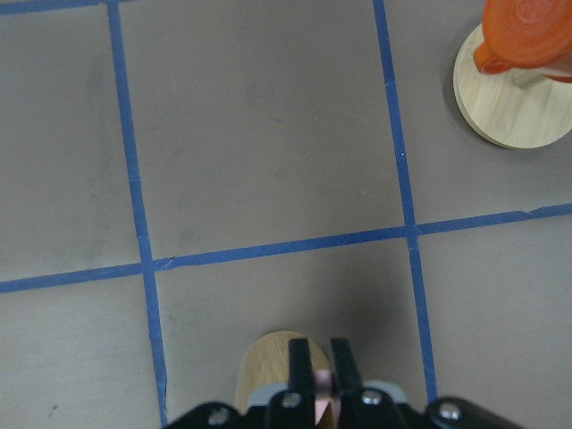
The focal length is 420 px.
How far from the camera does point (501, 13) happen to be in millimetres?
246

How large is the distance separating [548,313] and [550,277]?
0.033 metres

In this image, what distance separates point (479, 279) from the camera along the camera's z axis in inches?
14.99

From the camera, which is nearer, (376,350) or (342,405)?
(342,405)

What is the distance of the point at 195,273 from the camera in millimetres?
365

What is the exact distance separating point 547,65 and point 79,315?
38.8 centimetres

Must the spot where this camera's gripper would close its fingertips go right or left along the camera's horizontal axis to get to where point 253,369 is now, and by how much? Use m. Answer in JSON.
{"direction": "left", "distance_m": 0.036}

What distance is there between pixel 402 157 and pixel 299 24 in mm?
151

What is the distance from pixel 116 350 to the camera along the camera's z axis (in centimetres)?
35.9

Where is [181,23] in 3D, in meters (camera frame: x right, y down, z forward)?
(-0.094, -0.169, 0.367)

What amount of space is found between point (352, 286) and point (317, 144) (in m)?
0.131

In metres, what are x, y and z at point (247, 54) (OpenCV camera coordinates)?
(-0.036, -0.142, 0.370)

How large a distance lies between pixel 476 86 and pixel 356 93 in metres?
0.107

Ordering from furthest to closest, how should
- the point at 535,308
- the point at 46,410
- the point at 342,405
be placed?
1. the point at 535,308
2. the point at 46,410
3. the point at 342,405

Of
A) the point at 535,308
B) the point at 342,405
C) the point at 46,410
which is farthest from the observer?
the point at 535,308

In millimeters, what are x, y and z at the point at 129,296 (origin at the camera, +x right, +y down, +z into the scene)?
(-138, 71, 361)

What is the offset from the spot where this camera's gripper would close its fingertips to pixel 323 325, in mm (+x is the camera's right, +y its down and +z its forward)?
(20, 42, 211)

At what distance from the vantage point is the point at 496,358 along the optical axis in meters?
0.381

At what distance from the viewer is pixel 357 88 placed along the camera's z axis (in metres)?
0.376

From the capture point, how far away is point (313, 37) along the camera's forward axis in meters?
0.374

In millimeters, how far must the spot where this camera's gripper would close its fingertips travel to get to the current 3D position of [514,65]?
208

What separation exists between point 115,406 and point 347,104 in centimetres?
33.4

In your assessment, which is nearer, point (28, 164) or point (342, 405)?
point (342, 405)

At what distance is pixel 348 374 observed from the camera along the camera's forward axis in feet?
0.426

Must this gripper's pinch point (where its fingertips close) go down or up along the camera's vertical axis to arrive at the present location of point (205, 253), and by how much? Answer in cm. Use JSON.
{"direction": "up", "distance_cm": 2.4}

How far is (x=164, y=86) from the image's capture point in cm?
36.5
